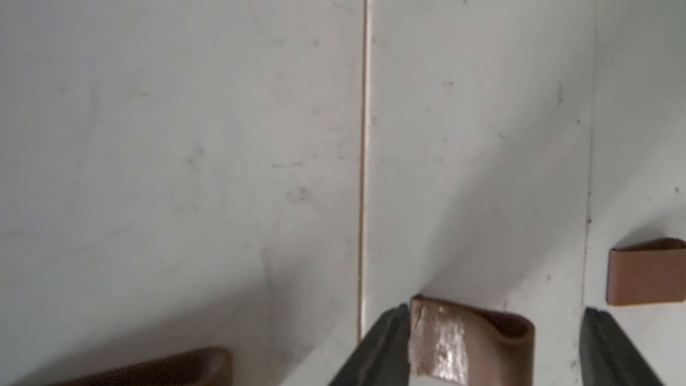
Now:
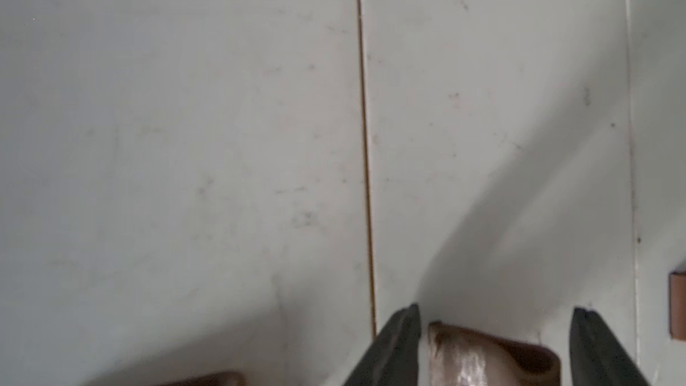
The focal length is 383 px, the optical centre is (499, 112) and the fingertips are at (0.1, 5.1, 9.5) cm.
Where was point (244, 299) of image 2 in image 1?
[230, 273]
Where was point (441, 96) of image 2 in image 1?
[437, 83]
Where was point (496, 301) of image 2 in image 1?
[471, 275]
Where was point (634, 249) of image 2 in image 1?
[585, 229]
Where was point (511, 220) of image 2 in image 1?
[490, 202]
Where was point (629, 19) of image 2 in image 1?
[598, 29]
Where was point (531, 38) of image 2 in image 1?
[518, 39]
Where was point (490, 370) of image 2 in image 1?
[469, 337]
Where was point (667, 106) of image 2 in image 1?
[619, 109]
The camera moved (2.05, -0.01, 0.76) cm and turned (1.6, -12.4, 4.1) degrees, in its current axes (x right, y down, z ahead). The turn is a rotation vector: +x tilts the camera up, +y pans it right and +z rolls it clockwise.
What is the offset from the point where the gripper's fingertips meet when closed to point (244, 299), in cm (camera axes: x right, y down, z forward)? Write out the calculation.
Same point in image 1: (230, 273)
Lens distortion: small
Without the rotation = (230, 273) rotated by (-1.6, 12.4, -4.1) degrees = (347, 281)
Parallax in x = 347 - 244 = 103 px
Pixels from centre = 347 - 499 = -152 px
Depth = (focal length * move right - pixels from centre * move ahead) / parallax = (383 * 2.05 - (-152) * 0.76) / 103 = (785.15 - (-115.52)) / 103 = 900.67 / 103 = 8.7 cm
Right of the camera: about -5.8 cm
Down from the camera: about 4.0 cm
From the fingertips = (right, down, depth) - fingertips = (-5.8, 4.0, 8.7) - (0.1, 5.1, 9.5) = (-5.9, -1.1, -0.8) cm
Is that point where the fingertips would close? no
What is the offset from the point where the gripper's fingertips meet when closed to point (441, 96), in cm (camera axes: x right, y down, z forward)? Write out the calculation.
Same point in image 1: (437, 83)
Lens distortion: small
Without the rotation = (437, 83) rotated by (-1.6, 12.4, -4.1) degrees = (519, 96)
Parallax in x = 519 - 441 = 78 px
Pixels from centre = 519 - 499 = 20 px
Depth = (focal length * move right - pixels from centre * move ahead) / parallax = (383 * 2.05 - 20 * 0.76) / 78 = (785.15 - 15.2) / 78 = 769.95 / 78 = 9.9 cm
Right of the camera = (x - centre x) * depth / focal length = (441 - 499) * 9.9 / 383 = -1.5 cm
Down from the camera = (y - centre y) * depth / focal length = (96 - 112) * 9.9 / 383 = -0.4 cm
From the fingertips = (right, down, depth) - fingertips = (-1.5, -0.4, 9.9) - (0.1, 5.1, 9.5) = (-1.6, -5.5, 0.4) cm
Is that point where the fingertips would close? no
